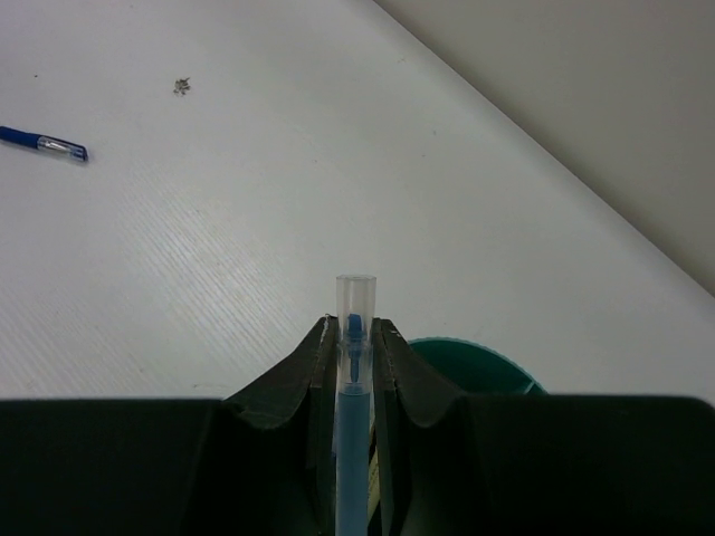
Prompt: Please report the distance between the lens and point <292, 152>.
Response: 391 millimetres

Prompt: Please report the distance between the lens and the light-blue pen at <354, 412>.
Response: 139 millimetres

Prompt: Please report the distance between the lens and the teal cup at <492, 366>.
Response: 247 millimetres

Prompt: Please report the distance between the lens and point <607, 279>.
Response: 403 millimetres

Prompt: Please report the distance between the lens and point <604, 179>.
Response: 439 millimetres

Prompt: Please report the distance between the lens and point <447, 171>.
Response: 420 millimetres

